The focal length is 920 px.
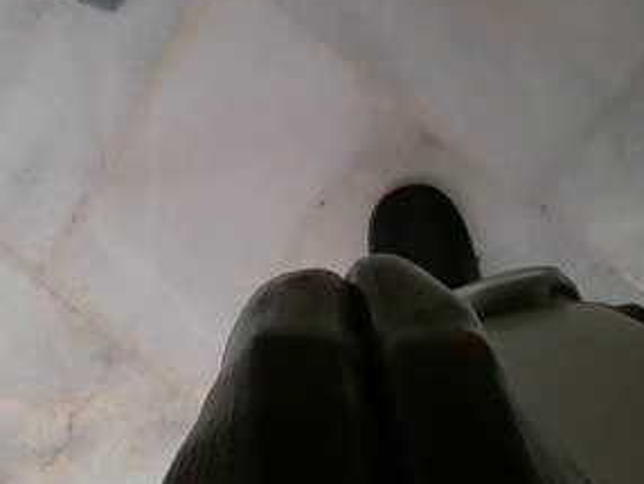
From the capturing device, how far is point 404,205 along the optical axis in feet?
2.00

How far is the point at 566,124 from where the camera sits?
24.18 inches

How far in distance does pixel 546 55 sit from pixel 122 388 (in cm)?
36.7

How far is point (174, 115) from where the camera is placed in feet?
2.03

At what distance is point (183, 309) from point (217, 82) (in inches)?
6.21

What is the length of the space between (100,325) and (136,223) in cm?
7.6

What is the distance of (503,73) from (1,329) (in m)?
0.39

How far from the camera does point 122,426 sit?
2.084 feet

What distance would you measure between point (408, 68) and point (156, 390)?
0.28 m

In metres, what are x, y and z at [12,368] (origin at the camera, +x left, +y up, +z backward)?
(0.221, -0.089, -0.636)

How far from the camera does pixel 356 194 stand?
0.62 m

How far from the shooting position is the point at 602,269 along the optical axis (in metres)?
0.62

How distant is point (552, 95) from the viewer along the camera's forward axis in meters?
0.61

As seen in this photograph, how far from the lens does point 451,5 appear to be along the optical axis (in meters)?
0.61

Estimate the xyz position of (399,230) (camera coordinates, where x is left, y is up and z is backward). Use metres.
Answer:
(-0.050, 0.008, -0.602)

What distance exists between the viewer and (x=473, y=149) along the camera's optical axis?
2.020ft

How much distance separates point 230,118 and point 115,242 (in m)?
0.12

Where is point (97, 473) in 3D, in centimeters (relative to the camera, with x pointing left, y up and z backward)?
(15.9, -16.4, -63.8)
